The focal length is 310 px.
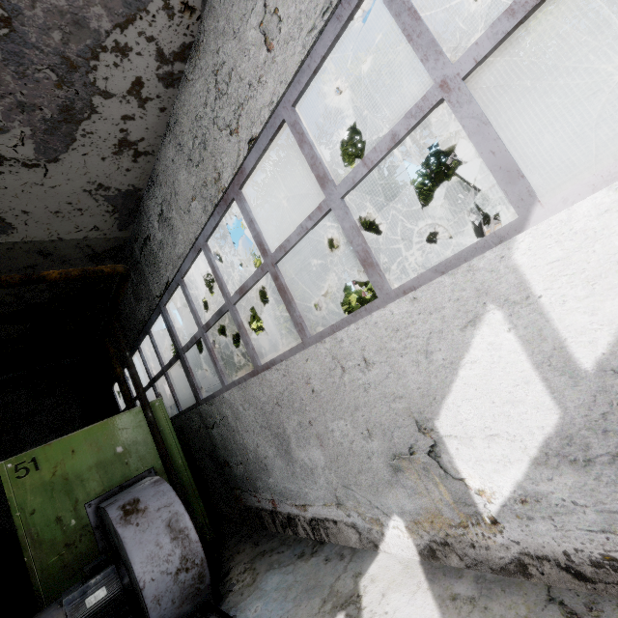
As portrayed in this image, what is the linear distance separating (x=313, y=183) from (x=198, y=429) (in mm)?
9210

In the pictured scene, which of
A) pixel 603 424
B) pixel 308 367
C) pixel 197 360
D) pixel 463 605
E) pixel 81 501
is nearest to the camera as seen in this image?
pixel 603 424

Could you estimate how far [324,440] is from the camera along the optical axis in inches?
159

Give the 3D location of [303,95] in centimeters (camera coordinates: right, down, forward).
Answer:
(-6, -224, 324)

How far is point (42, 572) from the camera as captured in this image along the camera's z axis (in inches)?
148

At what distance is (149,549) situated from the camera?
3.30 m

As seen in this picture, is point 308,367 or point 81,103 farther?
point 81,103

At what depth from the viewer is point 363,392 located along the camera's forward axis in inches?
134

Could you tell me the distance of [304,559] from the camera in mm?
4336

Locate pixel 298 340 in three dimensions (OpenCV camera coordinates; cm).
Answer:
(-70, 217, 2134)

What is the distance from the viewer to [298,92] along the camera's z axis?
3.19 m

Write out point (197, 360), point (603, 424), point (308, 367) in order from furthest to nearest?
point (197, 360) > point (308, 367) > point (603, 424)

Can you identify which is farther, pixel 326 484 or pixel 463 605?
pixel 326 484

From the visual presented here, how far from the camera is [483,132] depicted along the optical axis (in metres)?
2.19

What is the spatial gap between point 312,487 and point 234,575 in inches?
79.0

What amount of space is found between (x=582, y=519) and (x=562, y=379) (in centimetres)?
106

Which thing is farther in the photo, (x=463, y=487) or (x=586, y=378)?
(x=463, y=487)

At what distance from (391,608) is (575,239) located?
3.57 meters

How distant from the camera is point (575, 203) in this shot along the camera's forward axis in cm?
194

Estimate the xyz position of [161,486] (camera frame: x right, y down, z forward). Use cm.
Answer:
(-187, 225, 392)

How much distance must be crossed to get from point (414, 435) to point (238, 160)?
385 centimetres

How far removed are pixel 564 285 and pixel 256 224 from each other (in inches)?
132

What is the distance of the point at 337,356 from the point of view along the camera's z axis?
11.7 ft
